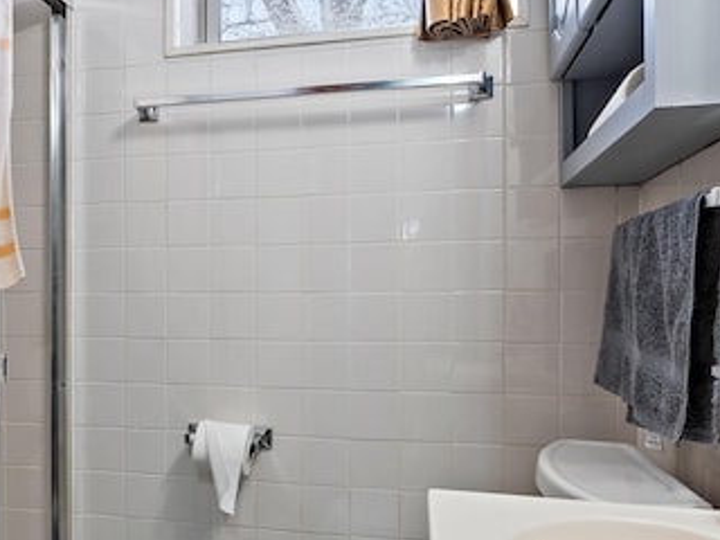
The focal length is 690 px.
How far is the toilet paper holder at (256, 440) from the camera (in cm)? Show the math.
Endpoints: (183, 437), (273, 442)
Real size ≈ 21.5 cm
Apparent size = √((273 - 183)² + (442 - 437)²) = 90 px
Depth = focal length · real size / apparent size = 690 · 21.5 / 90 = 164.8 cm
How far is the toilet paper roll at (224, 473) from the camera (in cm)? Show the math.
Endpoints: (235, 422), (226, 515)
Real size ≈ 21.5 cm
Apparent size = √((235 - 226)² + (515 - 422)²) = 93 px
Depth = focal length · real size / apparent size = 690 · 21.5 / 93 = 159.5 cm
